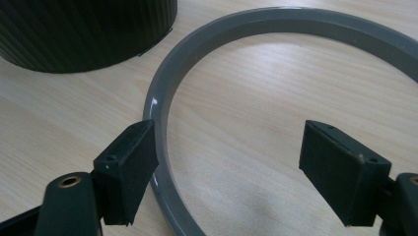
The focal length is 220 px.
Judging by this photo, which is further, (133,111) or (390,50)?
(390,50)

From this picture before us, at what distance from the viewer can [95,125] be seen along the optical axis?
0.16m

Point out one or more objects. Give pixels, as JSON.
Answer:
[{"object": "band", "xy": [162, 147]}]

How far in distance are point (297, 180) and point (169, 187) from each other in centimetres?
8.3

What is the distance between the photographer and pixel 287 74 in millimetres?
193

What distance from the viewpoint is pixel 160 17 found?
0.20m

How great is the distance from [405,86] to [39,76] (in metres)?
0.33

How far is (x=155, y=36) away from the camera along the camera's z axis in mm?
209

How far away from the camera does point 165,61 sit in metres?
0.17

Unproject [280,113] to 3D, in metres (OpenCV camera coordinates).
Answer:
(0.057, -0.004, 0.171)

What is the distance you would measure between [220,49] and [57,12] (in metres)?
0.13

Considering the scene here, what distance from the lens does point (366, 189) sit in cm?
6.2

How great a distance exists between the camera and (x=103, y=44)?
0.18m

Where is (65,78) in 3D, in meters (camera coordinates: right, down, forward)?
(-0.128, -0.036, 0.190)

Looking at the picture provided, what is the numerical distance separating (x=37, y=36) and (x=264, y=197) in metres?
0.20

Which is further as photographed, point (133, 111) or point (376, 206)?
point (133, 111)

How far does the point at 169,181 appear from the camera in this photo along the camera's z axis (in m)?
0.12

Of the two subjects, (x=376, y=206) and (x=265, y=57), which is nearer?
(x=376, y=206)
